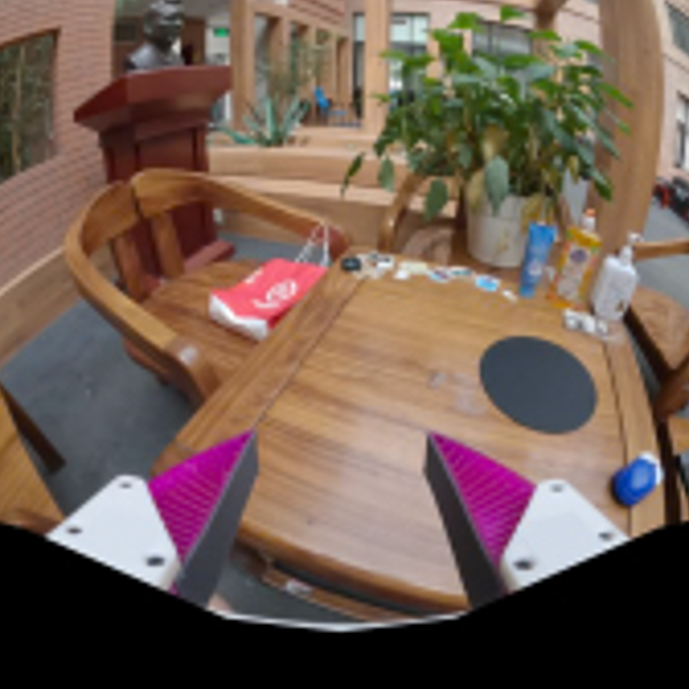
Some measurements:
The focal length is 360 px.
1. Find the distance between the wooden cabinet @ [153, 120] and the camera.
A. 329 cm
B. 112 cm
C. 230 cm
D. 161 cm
B
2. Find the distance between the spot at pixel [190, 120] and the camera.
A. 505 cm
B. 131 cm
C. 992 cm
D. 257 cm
B
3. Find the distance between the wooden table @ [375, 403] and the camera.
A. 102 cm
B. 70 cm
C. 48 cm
C
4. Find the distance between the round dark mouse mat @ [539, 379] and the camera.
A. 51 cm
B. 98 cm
A
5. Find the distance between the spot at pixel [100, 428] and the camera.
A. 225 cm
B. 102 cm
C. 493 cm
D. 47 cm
B
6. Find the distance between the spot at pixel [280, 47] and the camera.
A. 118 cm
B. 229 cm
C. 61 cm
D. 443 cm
D
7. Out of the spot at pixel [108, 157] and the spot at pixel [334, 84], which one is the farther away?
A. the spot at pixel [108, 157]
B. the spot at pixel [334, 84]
B
